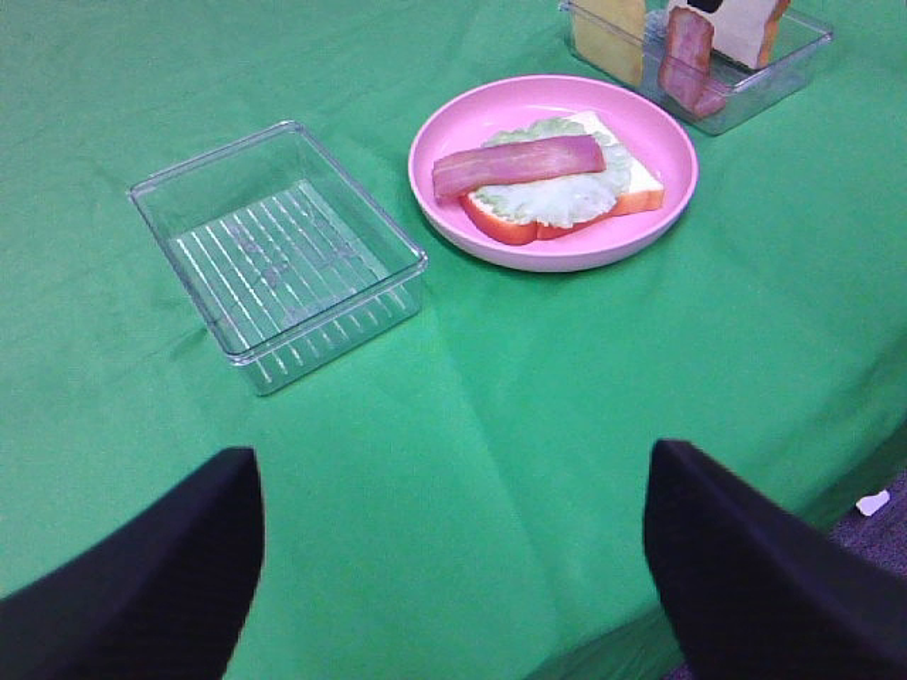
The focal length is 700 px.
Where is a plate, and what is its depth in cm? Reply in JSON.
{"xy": [502, 105], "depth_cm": 58.2}
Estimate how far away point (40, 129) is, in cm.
62.8
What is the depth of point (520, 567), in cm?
35.5
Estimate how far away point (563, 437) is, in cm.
40.1
